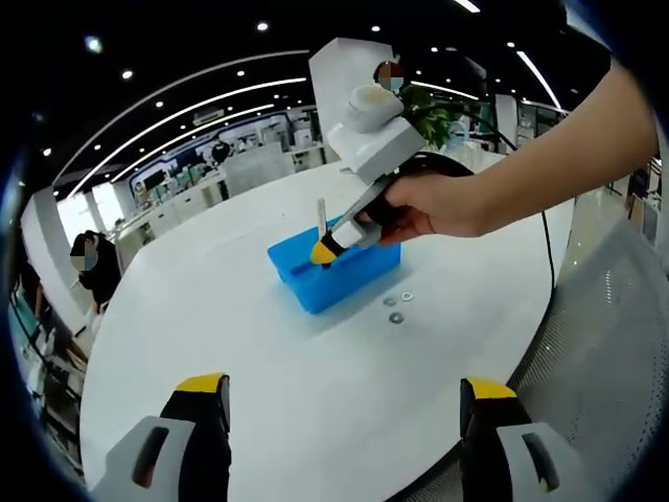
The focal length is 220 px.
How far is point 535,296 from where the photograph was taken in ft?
0.73

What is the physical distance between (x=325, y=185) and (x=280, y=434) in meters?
0.73

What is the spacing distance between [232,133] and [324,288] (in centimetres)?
500.6

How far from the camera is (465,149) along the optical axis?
1.696 feet

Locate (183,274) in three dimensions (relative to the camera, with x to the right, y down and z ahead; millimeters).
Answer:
(-388, 11, 420)

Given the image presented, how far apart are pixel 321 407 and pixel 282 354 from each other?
0.263 feet

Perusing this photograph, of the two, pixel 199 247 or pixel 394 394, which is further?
pixel 199 247

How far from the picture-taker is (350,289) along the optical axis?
0.29 m

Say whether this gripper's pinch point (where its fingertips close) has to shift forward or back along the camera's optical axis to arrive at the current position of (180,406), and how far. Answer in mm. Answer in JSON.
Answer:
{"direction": "back", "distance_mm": 59}

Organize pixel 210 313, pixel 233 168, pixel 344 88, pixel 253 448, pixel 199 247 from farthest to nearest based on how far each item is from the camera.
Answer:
pixel 344 88 > pixel 233 168 > pixel 199 247 > pixel 210 313 > pixel 253 448

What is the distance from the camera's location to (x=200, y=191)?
1914 mm

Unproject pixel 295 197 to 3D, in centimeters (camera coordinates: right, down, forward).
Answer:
(-17.2, -24.2, 69.4)

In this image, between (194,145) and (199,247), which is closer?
(199,247)

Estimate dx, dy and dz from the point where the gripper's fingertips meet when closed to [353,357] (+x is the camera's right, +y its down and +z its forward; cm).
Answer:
(0.4, 3.2, 10.1)

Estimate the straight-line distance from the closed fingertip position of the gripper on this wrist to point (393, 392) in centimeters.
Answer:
9.1

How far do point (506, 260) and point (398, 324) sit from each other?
0.721 ft

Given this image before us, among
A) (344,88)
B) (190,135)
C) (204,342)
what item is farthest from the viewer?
(190,135)

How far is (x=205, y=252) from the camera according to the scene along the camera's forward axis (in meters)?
0.49

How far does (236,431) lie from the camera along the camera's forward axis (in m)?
0.16

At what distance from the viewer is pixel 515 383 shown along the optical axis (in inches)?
5.85

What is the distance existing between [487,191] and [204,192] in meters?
2.60

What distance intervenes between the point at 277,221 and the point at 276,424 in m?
0.48

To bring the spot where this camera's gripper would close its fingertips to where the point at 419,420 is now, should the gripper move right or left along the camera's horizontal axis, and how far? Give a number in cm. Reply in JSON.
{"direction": "right", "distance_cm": 5.9}

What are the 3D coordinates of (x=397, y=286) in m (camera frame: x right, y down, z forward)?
(0.068, 0.022, 0.291)

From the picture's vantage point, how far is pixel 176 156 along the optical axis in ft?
10.22

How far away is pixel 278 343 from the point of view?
9.58 inches

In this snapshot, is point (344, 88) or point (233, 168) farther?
point (344, 88)
